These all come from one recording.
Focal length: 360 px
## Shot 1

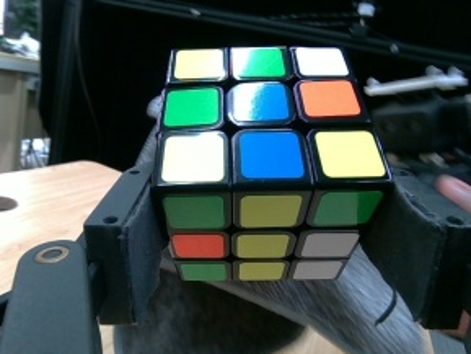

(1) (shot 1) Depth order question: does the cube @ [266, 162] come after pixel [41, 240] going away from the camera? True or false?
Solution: False.
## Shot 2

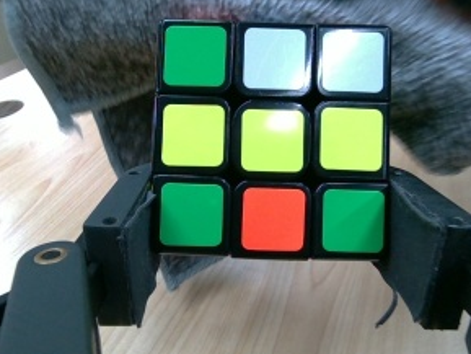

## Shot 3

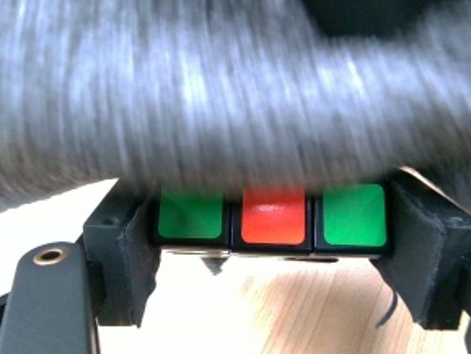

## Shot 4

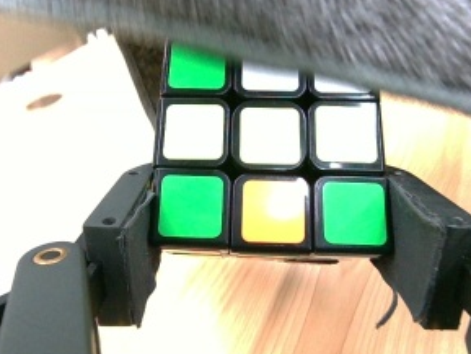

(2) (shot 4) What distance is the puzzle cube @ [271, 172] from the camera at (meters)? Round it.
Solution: About 0.09m.
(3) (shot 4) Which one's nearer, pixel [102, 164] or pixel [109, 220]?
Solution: Pixel [109, 220].
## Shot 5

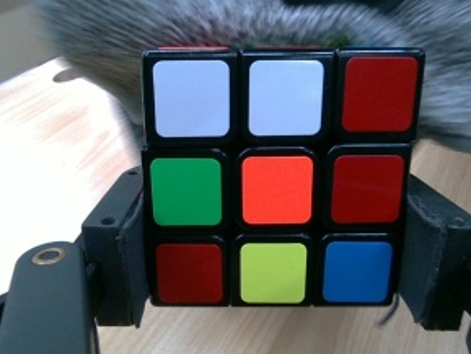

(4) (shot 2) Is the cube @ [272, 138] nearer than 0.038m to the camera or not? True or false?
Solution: False.
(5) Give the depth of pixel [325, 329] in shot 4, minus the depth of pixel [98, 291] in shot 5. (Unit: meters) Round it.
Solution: 0.10m.
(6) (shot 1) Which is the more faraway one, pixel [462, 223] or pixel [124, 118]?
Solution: Pixel [124, 118].
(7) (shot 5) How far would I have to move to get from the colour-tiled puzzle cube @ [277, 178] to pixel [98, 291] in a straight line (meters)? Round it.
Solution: About 0.04m.
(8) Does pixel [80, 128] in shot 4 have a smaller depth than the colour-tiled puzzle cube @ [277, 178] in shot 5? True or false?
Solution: False.
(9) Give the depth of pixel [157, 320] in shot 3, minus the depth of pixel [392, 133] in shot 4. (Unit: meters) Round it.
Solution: -0.09m.
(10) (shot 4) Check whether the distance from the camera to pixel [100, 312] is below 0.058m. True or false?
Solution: False.
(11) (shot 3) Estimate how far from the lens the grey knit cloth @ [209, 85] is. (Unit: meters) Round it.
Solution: About 0.08m.
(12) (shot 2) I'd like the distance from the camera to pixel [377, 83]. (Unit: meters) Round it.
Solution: About 0.09m.
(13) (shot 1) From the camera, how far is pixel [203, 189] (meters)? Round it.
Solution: About 0.08m.
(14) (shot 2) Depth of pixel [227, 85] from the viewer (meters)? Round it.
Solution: About 0.09m.
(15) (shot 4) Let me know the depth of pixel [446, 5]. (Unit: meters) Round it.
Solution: About 0.10m.
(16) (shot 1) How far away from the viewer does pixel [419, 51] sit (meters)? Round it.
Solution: About 1.05m.
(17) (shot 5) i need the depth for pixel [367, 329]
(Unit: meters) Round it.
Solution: About 0.15m.
